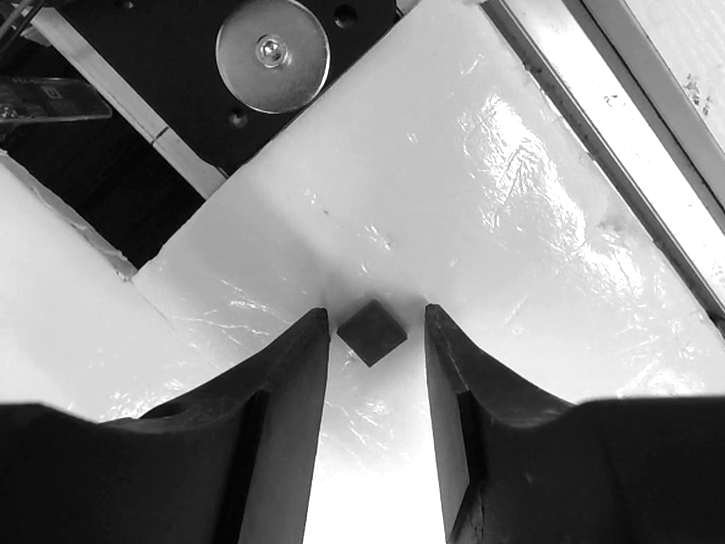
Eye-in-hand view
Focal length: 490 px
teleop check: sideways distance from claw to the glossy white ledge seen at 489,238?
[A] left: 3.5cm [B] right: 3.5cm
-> [B]
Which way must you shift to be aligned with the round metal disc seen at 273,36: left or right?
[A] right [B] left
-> [B]
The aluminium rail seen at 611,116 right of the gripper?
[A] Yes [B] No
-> [A]
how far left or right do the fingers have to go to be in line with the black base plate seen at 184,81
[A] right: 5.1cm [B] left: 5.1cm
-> [B]
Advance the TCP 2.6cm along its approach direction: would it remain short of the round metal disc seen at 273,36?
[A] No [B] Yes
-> [B]
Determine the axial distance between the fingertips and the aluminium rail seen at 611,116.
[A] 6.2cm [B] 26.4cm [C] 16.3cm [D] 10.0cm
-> [A]
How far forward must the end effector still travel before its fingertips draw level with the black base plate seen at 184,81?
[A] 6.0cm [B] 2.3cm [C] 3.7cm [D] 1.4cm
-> [C]
